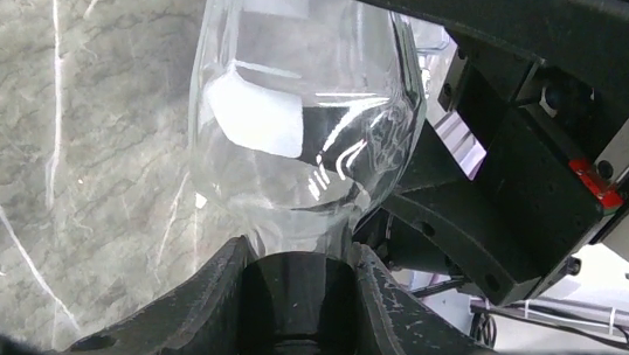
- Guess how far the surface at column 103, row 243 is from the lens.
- roughly 217 millimeters
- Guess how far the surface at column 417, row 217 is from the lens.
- roughly 191 millimeters
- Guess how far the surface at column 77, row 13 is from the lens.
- roughly 203 millimeters
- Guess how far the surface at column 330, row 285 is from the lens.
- roughly 119 millimeters
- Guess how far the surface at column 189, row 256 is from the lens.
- roughly 261 millimeters
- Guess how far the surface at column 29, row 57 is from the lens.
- roughly 188 millimeters
